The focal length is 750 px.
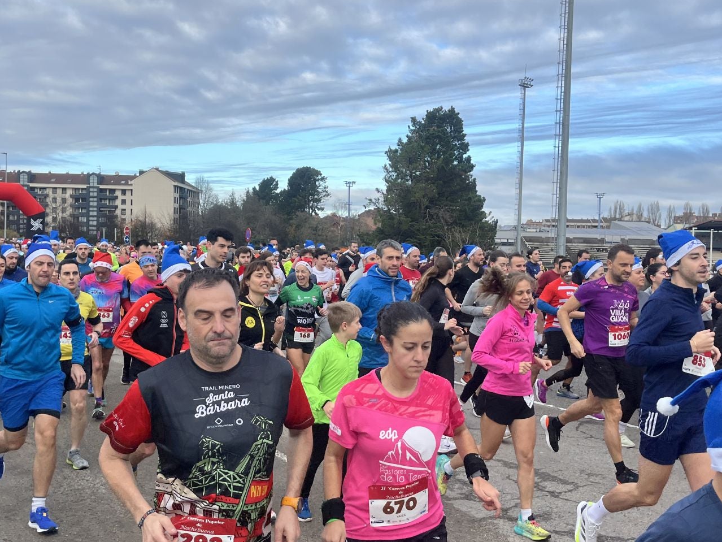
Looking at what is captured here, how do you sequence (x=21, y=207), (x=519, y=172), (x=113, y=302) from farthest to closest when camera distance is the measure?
(x=519, y=172)
(x=21, y=207)
(x=113, y=302)

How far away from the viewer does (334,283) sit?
51.5ft

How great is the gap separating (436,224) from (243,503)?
5015 cm

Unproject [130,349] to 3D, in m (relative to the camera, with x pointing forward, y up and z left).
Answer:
(6.09, -0.64, 1.87)

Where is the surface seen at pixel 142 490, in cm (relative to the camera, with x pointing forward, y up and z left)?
(646, -189, 189)

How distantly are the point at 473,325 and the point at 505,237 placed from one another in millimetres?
63282

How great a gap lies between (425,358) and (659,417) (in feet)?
6.91

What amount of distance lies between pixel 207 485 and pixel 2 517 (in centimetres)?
398

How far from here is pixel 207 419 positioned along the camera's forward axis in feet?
8.81

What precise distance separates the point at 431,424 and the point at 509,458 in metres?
4.53

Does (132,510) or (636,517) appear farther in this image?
(636,517)

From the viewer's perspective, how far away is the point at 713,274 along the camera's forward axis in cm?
1535

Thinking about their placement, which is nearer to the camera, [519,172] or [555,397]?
[555,397]

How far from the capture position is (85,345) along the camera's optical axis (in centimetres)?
697

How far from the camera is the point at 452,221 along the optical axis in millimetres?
52425

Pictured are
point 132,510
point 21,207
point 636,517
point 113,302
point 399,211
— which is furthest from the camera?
point 399,211

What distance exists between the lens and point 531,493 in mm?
5599

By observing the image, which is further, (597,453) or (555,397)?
(555,397)

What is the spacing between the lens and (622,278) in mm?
7273

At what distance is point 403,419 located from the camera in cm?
342

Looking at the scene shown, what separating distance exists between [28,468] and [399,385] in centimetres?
508

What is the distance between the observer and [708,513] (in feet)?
6.90

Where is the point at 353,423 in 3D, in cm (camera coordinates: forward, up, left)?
(343, -69, 3)
